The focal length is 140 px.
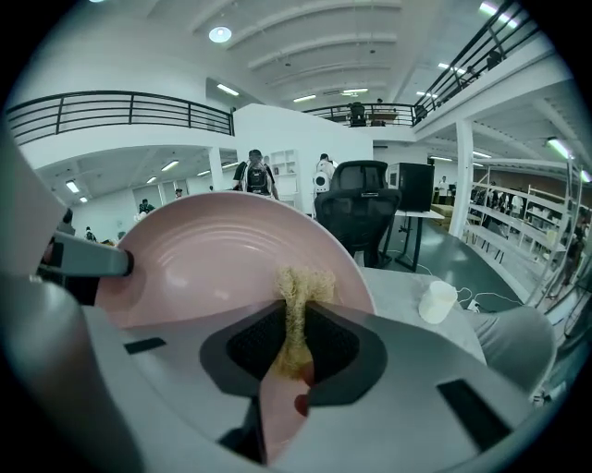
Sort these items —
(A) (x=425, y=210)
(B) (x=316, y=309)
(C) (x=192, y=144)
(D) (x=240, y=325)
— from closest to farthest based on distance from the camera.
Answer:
(D) (x=240, y=325)
(B) (x=316, y=309)
(A) (x=425, y=210)
(C) (x=192, y=144)

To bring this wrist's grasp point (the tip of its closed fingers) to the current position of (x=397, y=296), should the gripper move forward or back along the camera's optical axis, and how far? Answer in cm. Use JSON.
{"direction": "forward", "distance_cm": 26.8}

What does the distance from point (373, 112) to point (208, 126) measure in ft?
16.280

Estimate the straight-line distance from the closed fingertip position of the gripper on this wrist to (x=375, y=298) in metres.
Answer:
0.413

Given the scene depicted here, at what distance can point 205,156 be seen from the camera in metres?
3.583

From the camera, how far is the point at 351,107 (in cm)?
348.3

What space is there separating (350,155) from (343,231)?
3.029 m

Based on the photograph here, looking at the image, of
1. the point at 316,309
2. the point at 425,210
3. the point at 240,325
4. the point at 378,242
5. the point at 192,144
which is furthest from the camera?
the point at 192,144

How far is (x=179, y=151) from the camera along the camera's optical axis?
270.9 centimetres

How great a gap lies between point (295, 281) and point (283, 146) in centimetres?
387.7

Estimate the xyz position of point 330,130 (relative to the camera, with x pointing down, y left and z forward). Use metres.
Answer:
(-2.431, -0.838, 2.834)

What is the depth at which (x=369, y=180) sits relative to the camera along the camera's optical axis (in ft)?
1.961

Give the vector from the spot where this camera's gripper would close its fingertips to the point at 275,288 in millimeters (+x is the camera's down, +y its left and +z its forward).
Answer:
(-7, 10, 2)

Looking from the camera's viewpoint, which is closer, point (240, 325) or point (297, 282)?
point (240, 325)

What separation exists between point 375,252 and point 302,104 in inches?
235.71

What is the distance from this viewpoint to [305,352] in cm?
9.5

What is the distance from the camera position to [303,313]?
98 millimetres

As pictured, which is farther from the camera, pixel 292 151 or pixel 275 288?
pixel 292 151

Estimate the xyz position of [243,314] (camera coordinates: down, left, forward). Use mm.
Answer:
(52, 32, 77)

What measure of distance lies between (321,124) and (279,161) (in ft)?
4.580

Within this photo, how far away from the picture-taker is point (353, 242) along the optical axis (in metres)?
0.788

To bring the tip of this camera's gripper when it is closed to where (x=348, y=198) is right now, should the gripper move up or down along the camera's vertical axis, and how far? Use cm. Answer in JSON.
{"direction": "up", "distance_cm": 22.4}

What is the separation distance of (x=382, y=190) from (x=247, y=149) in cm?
401.8

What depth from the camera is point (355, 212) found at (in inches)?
27.16

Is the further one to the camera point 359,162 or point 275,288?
point 359,162

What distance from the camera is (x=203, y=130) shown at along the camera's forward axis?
2.643 m

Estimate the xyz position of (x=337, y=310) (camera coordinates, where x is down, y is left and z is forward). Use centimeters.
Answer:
(5.2, -2.8, 8.3)
